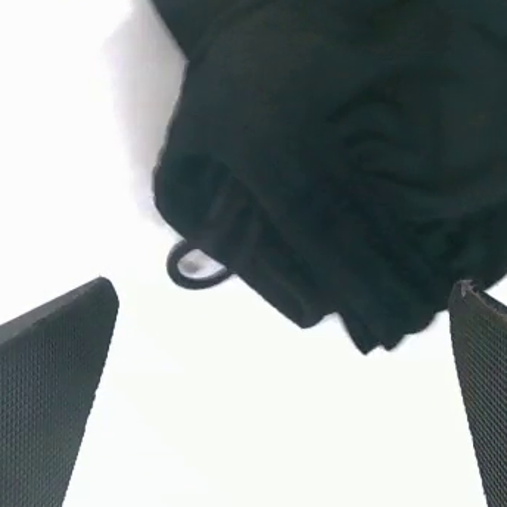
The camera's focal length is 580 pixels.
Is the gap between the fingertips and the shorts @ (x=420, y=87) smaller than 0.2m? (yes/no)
Yes.
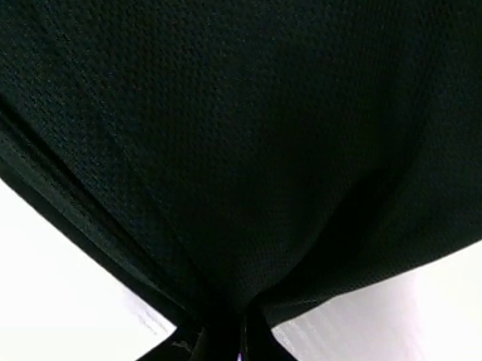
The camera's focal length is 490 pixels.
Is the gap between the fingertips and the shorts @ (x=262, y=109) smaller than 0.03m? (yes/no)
No.
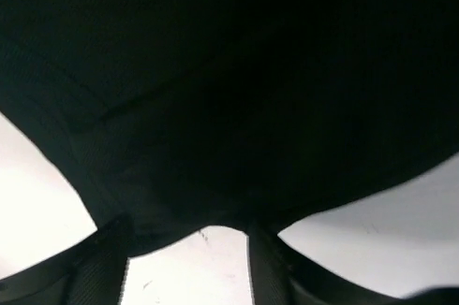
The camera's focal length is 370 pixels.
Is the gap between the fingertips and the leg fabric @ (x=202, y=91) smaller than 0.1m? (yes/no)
Yes.
